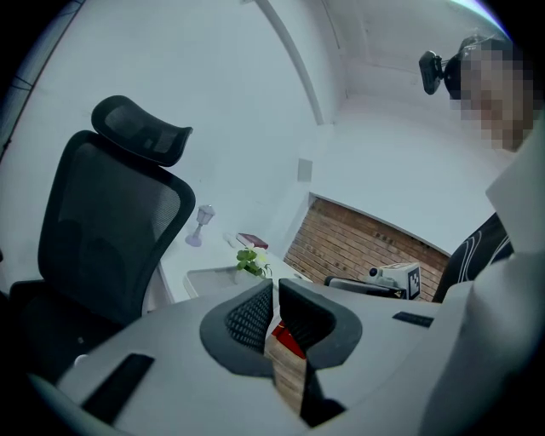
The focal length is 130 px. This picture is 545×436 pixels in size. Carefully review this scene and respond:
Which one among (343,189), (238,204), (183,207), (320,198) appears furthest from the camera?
(320,198)

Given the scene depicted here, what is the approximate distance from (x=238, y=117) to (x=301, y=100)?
2.178 feet

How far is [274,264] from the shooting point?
31.79 inches

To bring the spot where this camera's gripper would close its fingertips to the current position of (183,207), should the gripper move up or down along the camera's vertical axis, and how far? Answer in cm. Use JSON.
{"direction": "up", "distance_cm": 8.0}

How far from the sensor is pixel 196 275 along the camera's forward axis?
309mm

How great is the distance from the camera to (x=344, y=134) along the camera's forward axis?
1183 mm

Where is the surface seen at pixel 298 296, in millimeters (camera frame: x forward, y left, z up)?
(74, -16, -51)

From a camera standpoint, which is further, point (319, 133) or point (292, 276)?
point (319, 133)

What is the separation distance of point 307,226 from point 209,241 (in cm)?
98.8

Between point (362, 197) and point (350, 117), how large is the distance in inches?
41.34

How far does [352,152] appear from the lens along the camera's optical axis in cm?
110.2

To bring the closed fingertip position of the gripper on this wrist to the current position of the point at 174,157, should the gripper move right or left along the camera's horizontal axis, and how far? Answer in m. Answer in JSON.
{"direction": "left", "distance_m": 0.243}

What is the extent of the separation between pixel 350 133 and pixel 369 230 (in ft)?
3.485

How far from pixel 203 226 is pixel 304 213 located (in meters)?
0.976

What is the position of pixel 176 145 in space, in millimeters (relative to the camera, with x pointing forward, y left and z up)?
(245, 236, 176)

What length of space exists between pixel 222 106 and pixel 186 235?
64.4 centimetres

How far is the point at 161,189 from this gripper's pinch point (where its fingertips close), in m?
0.373

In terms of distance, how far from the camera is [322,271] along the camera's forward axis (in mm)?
1135

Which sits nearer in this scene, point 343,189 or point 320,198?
point 343,189

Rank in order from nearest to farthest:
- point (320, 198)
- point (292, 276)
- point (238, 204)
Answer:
point (292, 276)
point (238, 204)
point (320, 198)

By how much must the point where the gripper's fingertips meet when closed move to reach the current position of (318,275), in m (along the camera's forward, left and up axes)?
(1.027, -0.429, -0.510)

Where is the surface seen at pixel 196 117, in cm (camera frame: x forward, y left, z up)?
(42.1, 33.4, 43.4)

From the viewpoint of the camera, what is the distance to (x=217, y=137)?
1.776 feet

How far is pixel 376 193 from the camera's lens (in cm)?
93.6

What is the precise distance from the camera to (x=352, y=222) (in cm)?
111.6

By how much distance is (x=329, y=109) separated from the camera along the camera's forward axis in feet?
3.570
